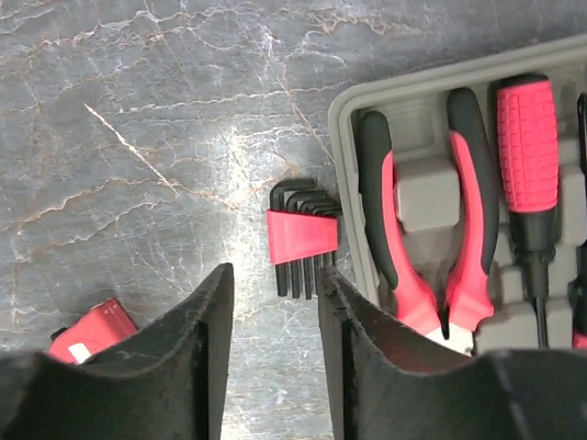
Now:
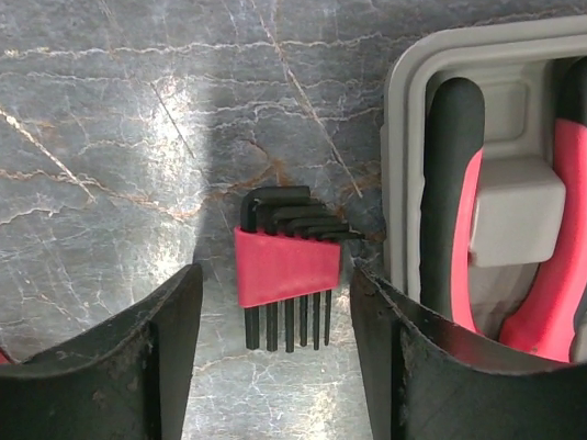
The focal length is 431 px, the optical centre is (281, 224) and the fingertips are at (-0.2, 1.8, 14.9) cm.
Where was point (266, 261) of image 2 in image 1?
[288, 232]
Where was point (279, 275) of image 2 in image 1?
[297, 241]
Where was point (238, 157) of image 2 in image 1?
[267, 163]
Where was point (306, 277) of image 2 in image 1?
[315, 241]
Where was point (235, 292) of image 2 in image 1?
[269, 255]
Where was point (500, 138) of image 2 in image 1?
[417, 146]
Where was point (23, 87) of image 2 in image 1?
[140, 128]
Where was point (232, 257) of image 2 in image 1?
[266, 231]
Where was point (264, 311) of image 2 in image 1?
[289, 267]
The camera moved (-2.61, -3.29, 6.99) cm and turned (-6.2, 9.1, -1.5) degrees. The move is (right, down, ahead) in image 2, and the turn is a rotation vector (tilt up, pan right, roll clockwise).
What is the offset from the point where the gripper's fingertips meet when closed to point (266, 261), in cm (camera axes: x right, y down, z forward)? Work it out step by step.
Same point in image 1: (288, 232)
Lens distortion: small
With the camera's turn undone = (288, 232) rotated by (6.2, -9.1, 1.5) degrees = (219, 184)
Shift in y = 184 - 261 = -77 px
Pixels from centre = 184 - 224 = -40 px
Depth = (focal length * move down - pixels from centre * move ahead) / shift = (431 * (-3.29) - (-40) * 6.99) / (-77) = (-1417.99 - (-279.6)) / (-77) = -1138.39 / (-77) = 14.8 cm
Right of the camera = (x - centre x) * depth / focal length = (266 - 281) * 14.8 / 431 = -0.5 cm
Down from the camera = (y - centre y) * depth / focal length = (261 - 224) * 14.8 / 431 = 1.3 cm
Offset = (right, down, depth) - fingertips = (-0.5, 1.3, 14.8) - (-0.2, 1.8, 14.9) = (-0.3, -0.5, -0.1) cm
Between the fingers? yes
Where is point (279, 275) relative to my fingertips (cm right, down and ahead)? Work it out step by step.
Same point in image 1: (297, 241)
Lens distortion: small
With the camera's turn undone = (297, 241) rotated by (6.2, -9.1, 1.5) degrees = (228, 194)
Shift in y = 194 - 275 = -81 px
Pixels from centre = 194 - 224 = -30 px
Depth = (focal length * move down - pixels from centre * move ahead) / shift = (431 * (-3.29) - (-30) * 6.99) / (-81) = (-1417.99 - (-209.7)) / (-81) = -1208.29 / (-81) = 14.9 cm
Right of the camera = (x - centre x) * depth / focal length = (279 - 281) * 14.9 / 431 = -0.1 cm
Down from the camera = (y - centre y) * depth / focal length = (275 - 224) * 14.9 / 431 = 1.8 cm
Offset = (right, down, depth) - fingertips = (-0.1, 1.8, 14.9) - (-0.2, 1.8, 14.9) = (0.1, 0.0, 0.0) cm
Between the fingers? yes
